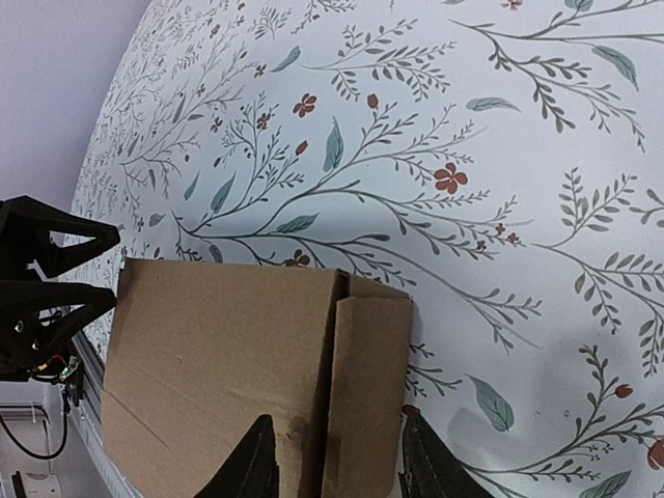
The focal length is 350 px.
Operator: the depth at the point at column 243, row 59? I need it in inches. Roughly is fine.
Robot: 10 inches
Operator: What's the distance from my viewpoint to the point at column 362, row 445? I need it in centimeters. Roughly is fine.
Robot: 11 centimeters
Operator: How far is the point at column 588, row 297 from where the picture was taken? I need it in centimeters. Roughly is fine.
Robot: 10 centimeters
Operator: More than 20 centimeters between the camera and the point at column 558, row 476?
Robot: No
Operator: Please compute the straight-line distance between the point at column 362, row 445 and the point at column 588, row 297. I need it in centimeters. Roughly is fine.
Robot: 10 centimeters
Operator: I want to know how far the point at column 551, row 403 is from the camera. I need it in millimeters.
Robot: 105 millimeters
